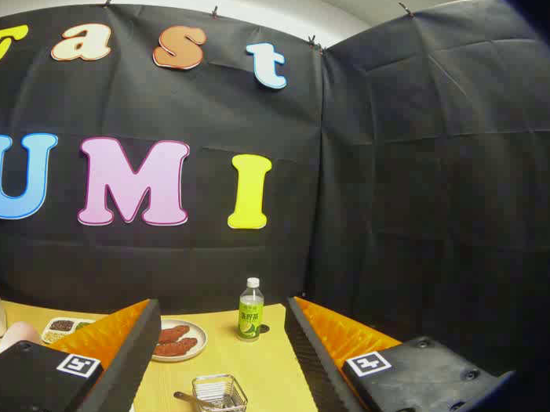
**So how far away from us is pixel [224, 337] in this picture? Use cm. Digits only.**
60.0

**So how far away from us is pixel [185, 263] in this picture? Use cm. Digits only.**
79.1

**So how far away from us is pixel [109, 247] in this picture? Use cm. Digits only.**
65.4

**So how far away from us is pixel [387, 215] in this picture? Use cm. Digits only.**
87.8

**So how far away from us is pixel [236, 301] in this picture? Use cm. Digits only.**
90.2

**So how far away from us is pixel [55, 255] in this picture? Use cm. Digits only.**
55.2

